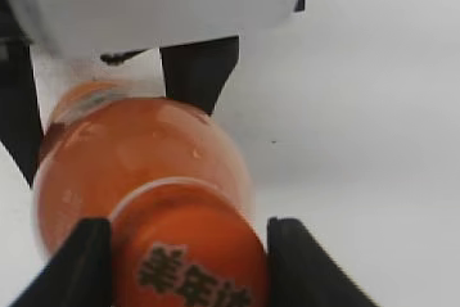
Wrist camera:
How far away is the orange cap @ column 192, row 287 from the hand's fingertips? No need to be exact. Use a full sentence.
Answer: Measured at the fingertips, my distance to the orange cap @ column 192, row 287 is 13 millimeters.
